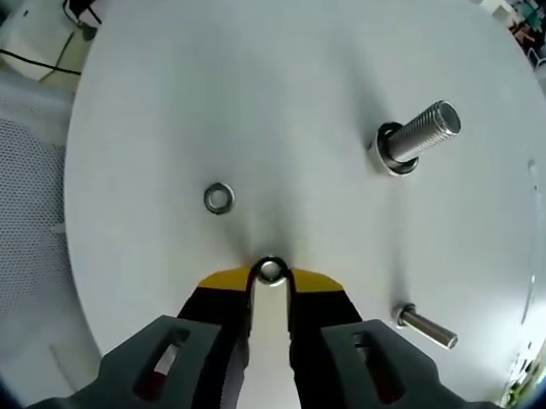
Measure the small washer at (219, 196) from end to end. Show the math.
Actual size ≈ 1.9 cm
Edge pixels: (219, 183), (219, 214)
Apparent size = 214 − 183 = 31 px
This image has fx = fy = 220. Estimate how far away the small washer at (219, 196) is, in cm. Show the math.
Depth = focal length × actual size ÷ apparent size = 220 × 1.9 ÷ 31 = 13.5 cm
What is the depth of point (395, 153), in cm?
11.2
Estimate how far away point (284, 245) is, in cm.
12.4
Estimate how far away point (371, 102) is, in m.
0.143
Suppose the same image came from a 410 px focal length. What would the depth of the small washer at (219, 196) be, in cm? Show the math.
Depth = focal length × actual size ÷ apparent size = 410 × 1.9 ÷ 31 = 25.1 cm
